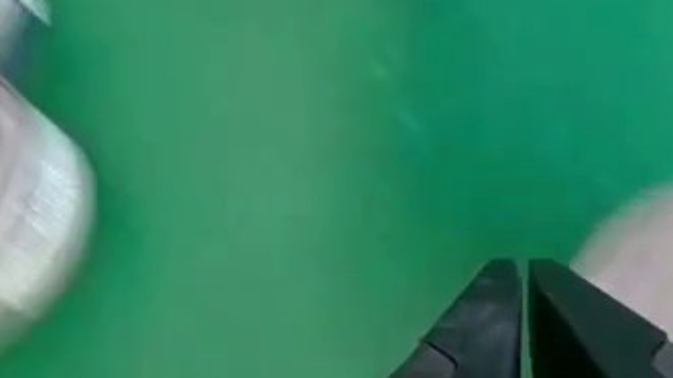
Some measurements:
> Which is at less depth: point (671, 370) or point (96, 41)?
Point (671, 370)
> Measure how far point (251, 244) and point (96, 41) are from each other. Roughly is fine.
104 mm
> Straight-line distance, point (588, 370) to point (671, 370)? Roughly is fine.
9 mm
